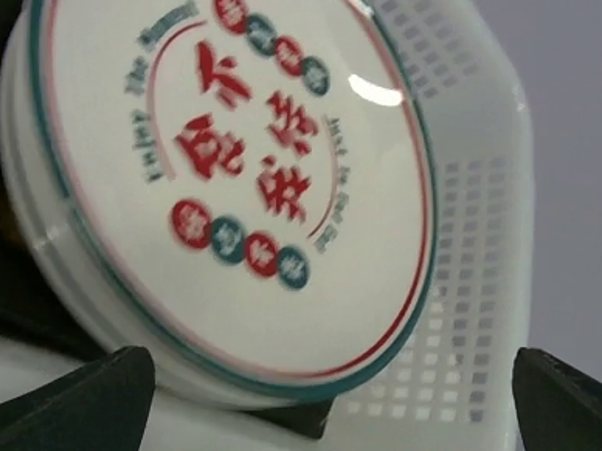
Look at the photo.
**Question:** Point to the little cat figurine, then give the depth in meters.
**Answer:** Not in view

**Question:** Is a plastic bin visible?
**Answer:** Yes

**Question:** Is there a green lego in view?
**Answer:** No

